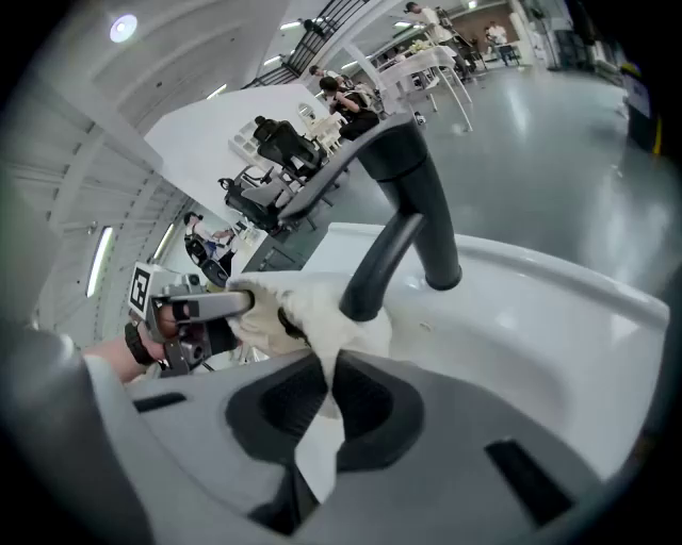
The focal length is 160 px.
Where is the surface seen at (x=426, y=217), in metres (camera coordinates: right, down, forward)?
(0.069, -0.039, 0.104)

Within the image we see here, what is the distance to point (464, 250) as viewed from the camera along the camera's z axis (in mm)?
170

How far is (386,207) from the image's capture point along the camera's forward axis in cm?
109.5

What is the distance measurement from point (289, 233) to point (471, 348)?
7.400ft

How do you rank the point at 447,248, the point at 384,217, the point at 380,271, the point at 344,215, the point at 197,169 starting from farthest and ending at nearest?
the point at 197,169 > the point at 344,215 > the point at 384,217 > the point at 447,248 > the point at 380,271

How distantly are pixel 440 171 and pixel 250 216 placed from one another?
2551 mm

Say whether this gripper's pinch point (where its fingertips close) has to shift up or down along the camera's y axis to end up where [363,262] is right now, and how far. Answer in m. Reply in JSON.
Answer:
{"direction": "up", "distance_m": 0.059}

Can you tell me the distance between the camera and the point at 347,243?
1.159 ft

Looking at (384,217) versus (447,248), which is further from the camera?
(384,217)

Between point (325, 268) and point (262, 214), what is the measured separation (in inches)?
93.24

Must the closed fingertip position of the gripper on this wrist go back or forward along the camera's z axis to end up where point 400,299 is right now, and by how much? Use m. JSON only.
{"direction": "forward", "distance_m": 0.110}

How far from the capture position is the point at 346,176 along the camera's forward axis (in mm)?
1928

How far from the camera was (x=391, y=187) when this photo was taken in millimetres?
94

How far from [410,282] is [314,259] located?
0.823 feet

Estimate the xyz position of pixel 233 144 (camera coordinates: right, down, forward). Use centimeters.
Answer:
(-198.8, -260.6, 245.6)

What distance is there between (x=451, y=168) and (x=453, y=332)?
122.8 cm

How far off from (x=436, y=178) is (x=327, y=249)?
12.33 inches

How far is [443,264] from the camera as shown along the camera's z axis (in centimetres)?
14.2

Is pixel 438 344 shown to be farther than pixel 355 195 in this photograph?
No

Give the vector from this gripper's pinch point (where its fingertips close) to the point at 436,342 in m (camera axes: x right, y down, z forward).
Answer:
(0.138, 0.035, 0.064)

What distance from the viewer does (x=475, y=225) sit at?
595mm

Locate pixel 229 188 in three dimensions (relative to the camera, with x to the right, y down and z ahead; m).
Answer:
(-1.346, -1.098, 1.780)

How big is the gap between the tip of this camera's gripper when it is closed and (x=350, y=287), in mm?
46

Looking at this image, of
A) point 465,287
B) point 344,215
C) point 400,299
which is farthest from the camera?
point 344,215

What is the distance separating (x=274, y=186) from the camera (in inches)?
50.63

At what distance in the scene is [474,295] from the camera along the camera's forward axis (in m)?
0.146

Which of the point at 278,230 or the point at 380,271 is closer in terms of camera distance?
the point at 380,271
